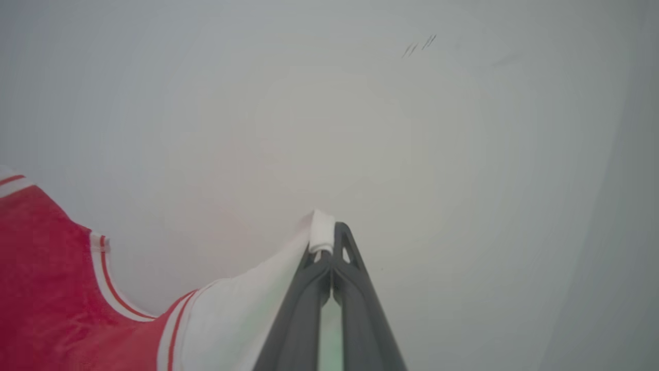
Work out how far the surface at [458, 314] is from the camera's viewpoint. Roughly is fine. -> 342 mm.
How far from the camera would you say the surface at [449, 25] is? Roughly is fine. -> 349 mm.
depth of the surface at [490, 172]
Roughly is fine. -> 339 mm.
If I'm looking through this camera, how far away is the surface at [562, 89]? Roughly is fine. -> 333 mm.
Need depth of the surface at [432, 300] from the camera. Roughly is fine. -> 347 mm.
In this picture, how far from the camera is the surface at [171, 214]? Roughly is fine. -> 400 mm.
Depth to the surface at [421, 202], please. Roughly is fine. -> 352 mm.
